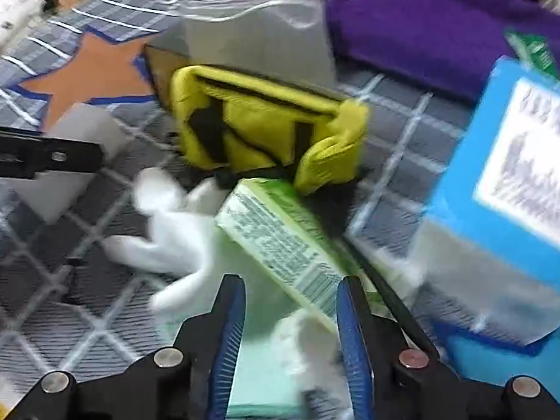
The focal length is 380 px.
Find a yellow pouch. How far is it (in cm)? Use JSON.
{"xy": [240, 123], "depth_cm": 19.7}
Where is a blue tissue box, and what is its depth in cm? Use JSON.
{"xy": [506, 231], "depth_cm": 14.3}
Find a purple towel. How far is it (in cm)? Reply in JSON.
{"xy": [431, 26], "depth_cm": 34.6}
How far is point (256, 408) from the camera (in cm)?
14.4
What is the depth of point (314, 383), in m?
0.151
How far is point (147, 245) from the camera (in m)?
0.171
